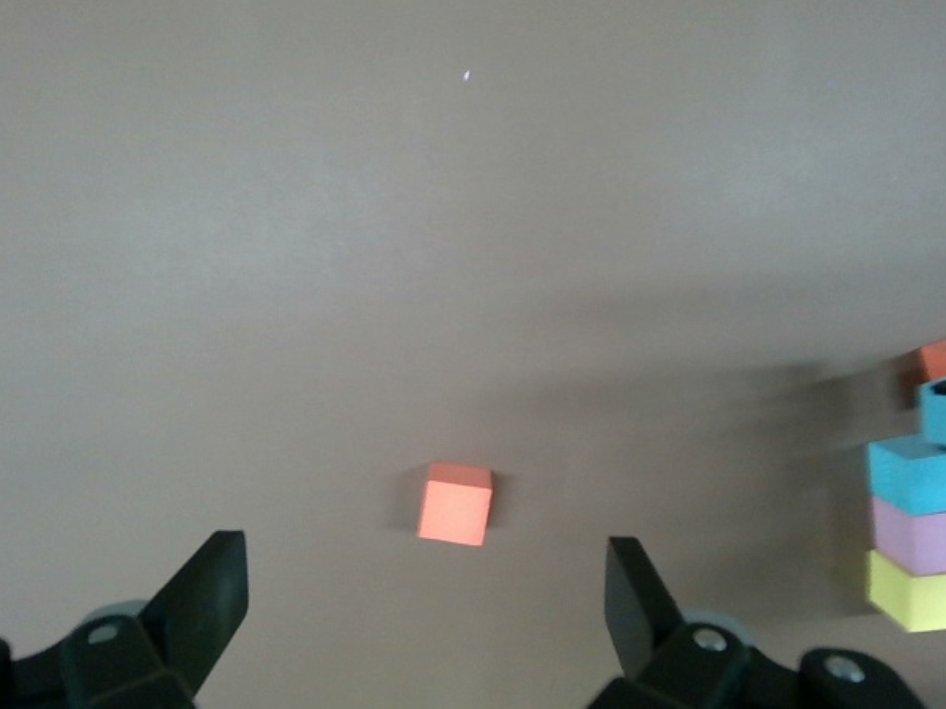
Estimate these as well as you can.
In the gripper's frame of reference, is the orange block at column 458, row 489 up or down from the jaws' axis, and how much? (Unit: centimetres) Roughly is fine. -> 12 centimetres down
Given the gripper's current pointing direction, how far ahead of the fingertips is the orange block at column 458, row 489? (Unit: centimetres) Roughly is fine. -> Roughly 42 centimetres
